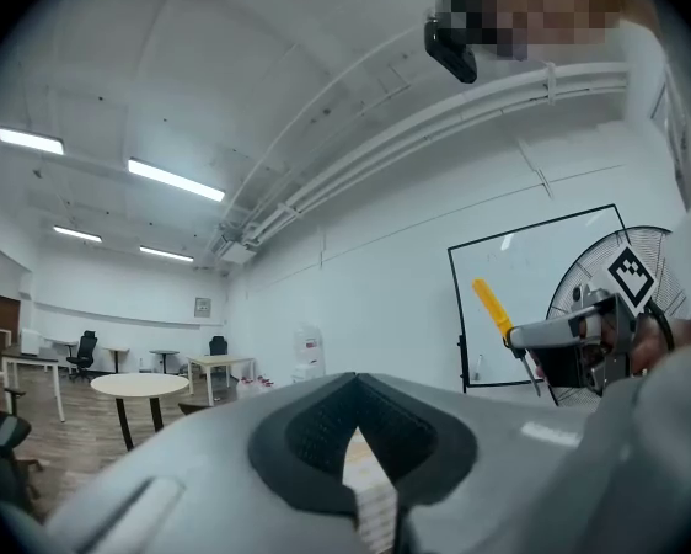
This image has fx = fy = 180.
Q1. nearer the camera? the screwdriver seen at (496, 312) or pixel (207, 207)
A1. The screwdriver seen at (496, 312).

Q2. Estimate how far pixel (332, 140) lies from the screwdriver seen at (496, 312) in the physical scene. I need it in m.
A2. 2.23 m.

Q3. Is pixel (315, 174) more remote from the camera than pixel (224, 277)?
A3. No.

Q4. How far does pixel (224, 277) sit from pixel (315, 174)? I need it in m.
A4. 4.36 m.

